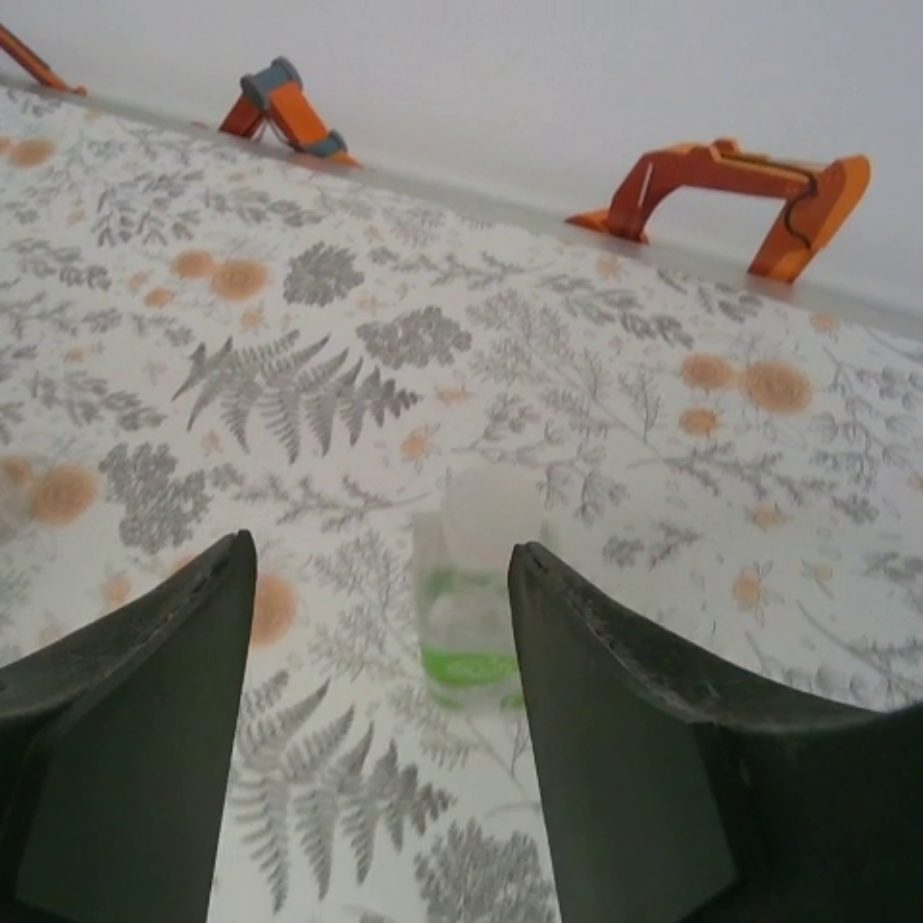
Is the short green bottle located at 468,598 further left than the gripper is?
1. No
2. Yes
=> 1. No
How far ahead of the fingertips is the short green bottle located at 468,598, measured along the gripper's pointing direction?
1. 5 centimeters
2. 1 centimeter
3. 2 centimeters
4. 11 centimeters
=> 1. 5 centimeters
